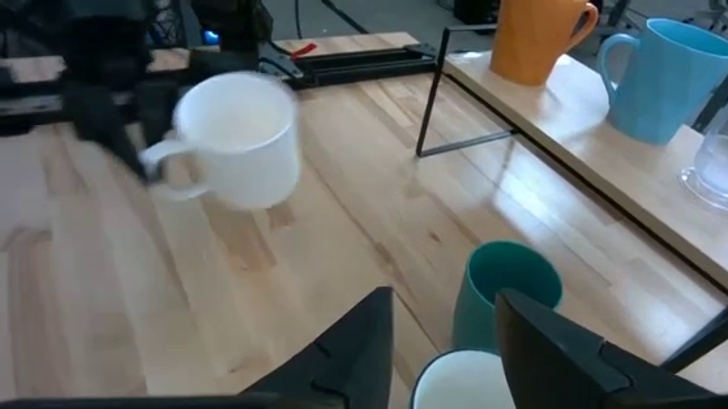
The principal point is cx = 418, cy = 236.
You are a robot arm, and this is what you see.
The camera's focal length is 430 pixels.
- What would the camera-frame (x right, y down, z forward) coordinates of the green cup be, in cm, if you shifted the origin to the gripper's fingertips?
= 6.8, 1.2, 26.1
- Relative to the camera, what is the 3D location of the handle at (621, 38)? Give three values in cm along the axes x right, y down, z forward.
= 20.0, -18.8, 41.0
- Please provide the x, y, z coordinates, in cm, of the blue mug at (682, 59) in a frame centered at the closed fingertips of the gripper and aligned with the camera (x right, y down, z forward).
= 23.0, -17.3, 26.8
